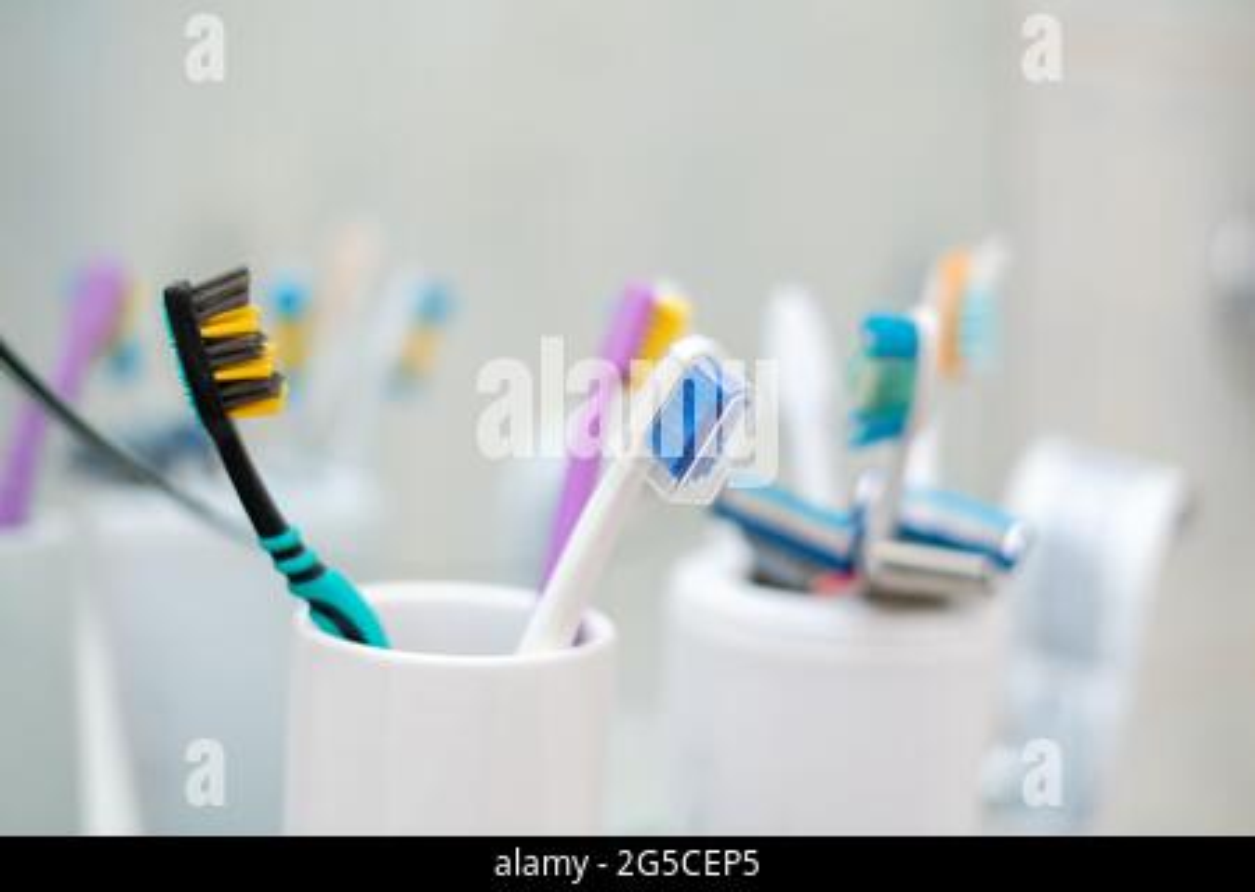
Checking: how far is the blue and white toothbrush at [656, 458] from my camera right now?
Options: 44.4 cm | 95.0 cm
44.4 cm
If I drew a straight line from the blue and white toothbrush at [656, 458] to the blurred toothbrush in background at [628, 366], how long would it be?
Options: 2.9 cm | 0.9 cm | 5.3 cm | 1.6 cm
5.3 cm
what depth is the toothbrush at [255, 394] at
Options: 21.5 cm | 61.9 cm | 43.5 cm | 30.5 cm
43.5 cm
